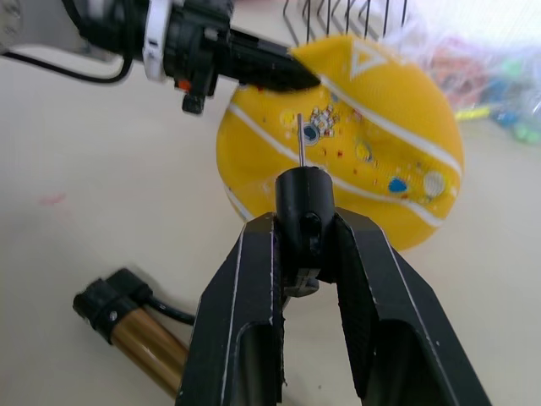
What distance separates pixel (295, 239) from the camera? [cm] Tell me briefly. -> The camera sees pixel (295, 239) at a depth of 8 cm.
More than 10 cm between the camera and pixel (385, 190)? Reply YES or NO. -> YES
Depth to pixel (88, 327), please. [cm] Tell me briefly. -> Along the camera's viewing axis, pixel (88, 327) is 24 cm out.
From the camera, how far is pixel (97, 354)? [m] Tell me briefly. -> The estimated depth of pixel (97, 354) from the camera is 0.23 m.
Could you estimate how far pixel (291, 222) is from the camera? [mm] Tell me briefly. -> From the lens, pixel (291, 222) is about 86 mm away.
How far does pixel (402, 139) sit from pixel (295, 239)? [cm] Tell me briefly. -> A straight line from pixel (295, 239) to pixel (402, 139) would be 15 cm long.
